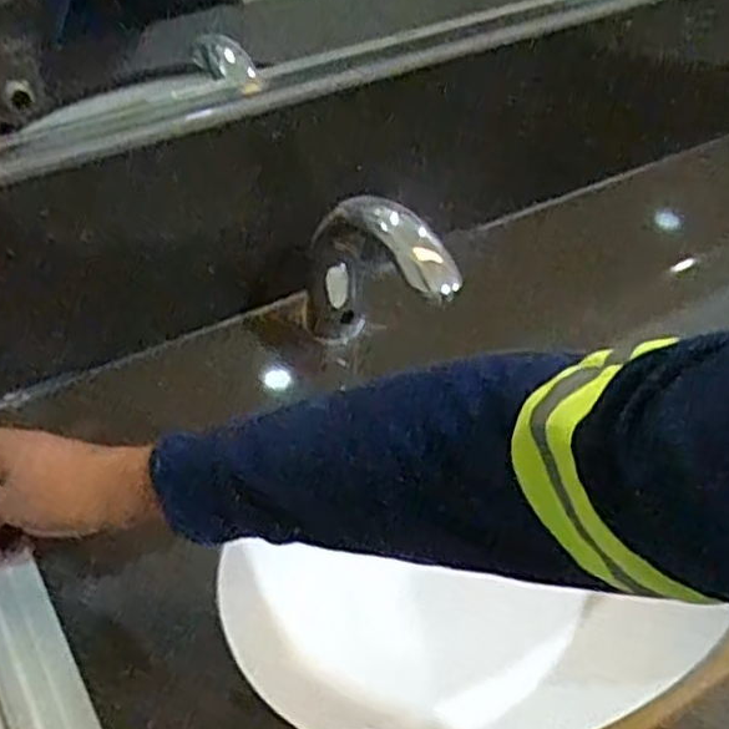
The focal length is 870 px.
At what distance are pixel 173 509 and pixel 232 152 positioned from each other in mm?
347

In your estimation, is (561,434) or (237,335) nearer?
(561,434)

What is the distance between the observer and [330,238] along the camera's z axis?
27.74 inches

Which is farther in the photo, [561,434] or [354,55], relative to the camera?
[354,55]

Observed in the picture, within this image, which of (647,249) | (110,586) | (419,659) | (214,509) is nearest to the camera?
(214,509)

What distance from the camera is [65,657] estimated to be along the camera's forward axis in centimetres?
57.9

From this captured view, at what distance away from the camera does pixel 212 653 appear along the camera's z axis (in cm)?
57.6

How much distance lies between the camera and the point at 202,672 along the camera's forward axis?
566mm

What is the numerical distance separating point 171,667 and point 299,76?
45.0cm

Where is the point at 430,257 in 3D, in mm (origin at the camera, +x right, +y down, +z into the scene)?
(48, -77, 628)

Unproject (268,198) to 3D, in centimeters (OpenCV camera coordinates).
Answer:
(-8.4, -14.5, 76.6)

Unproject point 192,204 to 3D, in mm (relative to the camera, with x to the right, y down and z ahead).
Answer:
(-149, -138, 759)

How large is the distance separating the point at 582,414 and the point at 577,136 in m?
0.589

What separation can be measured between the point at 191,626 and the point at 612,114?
60.1 cm

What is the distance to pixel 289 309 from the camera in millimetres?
792

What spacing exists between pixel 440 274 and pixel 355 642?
356 millimetres

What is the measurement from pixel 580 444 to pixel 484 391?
95 millimetres

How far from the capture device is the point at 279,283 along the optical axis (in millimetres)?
821

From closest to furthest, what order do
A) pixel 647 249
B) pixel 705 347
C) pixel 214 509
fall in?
pixel 705 347
pixel 214 509
pixel 647 249

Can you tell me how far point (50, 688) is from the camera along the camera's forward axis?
22.18 inches

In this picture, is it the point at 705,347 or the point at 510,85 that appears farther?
the point at 510,85

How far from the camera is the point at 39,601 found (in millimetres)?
607

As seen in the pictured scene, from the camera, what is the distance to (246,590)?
77.4cm
